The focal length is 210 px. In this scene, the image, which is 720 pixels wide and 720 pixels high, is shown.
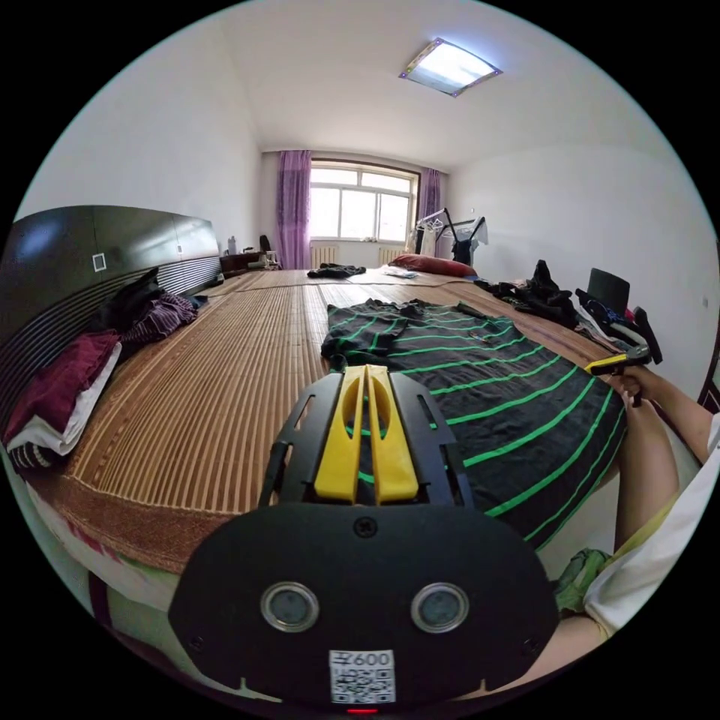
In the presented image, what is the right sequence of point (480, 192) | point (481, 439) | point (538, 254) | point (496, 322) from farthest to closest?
point (480, 192) > point (538, 254) > point (496, 322) > point (481, 439)

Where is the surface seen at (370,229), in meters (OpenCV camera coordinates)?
(0.193, -3.668, 4.997)

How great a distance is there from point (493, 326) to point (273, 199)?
5.270 meters

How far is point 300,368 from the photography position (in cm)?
44.8

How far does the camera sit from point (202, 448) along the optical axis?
9.44 inches

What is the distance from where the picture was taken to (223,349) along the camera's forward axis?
0.508m

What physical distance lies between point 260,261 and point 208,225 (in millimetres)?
867

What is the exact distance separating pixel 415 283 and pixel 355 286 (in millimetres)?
487

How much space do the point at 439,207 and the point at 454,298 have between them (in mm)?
5655

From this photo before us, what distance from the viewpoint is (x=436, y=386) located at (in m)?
0.403

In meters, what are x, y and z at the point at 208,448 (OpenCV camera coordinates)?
(-0.222, 0.118, 0.242)

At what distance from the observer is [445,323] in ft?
2.445

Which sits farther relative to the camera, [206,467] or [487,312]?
[487,312]

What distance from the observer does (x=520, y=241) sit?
2920 mm

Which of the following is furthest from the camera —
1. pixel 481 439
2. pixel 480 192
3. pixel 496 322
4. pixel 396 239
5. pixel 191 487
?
pixel 396 239

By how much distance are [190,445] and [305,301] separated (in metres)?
0.812

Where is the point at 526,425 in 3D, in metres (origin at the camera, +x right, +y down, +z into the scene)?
(0.282, 0.101, 0.293)

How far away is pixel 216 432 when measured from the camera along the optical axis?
0.888 feet

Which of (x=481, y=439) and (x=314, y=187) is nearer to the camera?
(x=481, y=439)

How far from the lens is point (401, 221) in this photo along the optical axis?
5113mm

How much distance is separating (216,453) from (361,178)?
6451 millimetres

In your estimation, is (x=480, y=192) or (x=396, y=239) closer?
(x=480, y=192)

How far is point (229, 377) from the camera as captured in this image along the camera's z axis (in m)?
0.395
